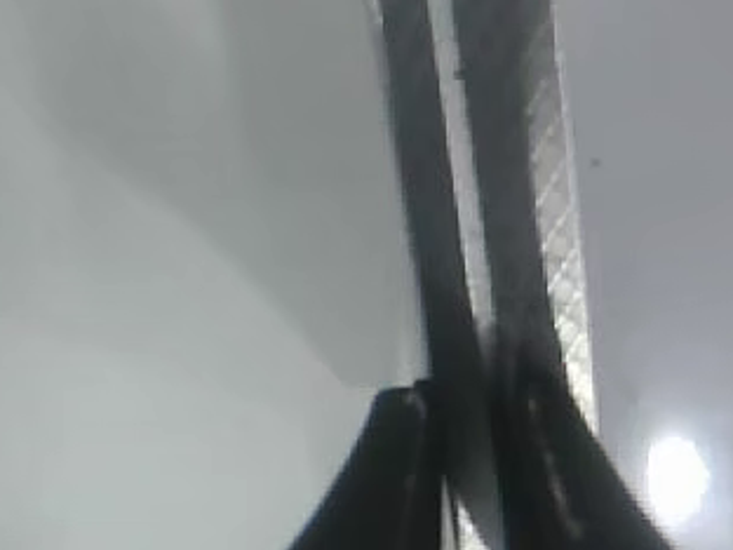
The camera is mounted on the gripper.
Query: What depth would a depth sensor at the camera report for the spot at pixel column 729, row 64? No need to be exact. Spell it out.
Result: Four inches
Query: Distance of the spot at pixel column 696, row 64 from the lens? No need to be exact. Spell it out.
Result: Four inches
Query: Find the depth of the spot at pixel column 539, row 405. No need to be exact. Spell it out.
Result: Four inches
